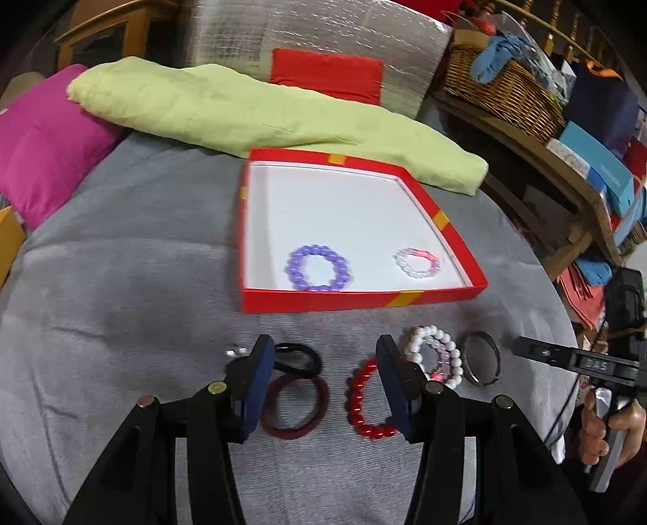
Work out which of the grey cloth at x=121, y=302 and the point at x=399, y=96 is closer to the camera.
I'd say the grey cloth at x=121, y=302.
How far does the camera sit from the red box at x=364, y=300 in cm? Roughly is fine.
The camera is 20 centimeters from the red box at x=364, y=300.
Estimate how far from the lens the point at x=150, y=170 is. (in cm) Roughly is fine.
Roughly 28 centimeters.
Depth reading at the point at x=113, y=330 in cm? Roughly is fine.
Its depth is about 14 centimeters.
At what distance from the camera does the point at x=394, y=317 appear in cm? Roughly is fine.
Approximately 22 centimeters.
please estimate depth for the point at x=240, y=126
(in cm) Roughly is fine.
32 centimeters or so.
